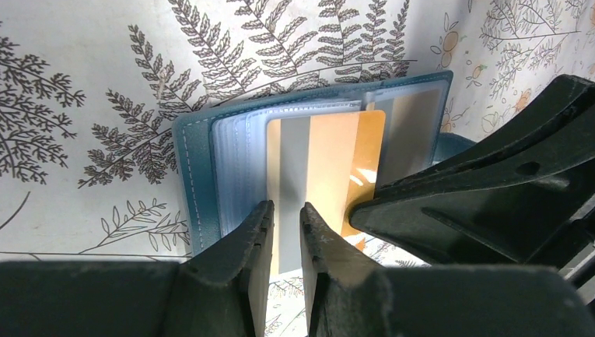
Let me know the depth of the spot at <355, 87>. approximately 0.151 meters
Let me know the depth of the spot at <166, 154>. approximately 0.120 meters
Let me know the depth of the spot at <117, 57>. approximately 0.099 meters
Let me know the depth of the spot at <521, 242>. approximately 0.154 meters
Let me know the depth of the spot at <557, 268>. approximately 0.141 meters
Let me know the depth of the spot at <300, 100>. approximately 0.137 meters
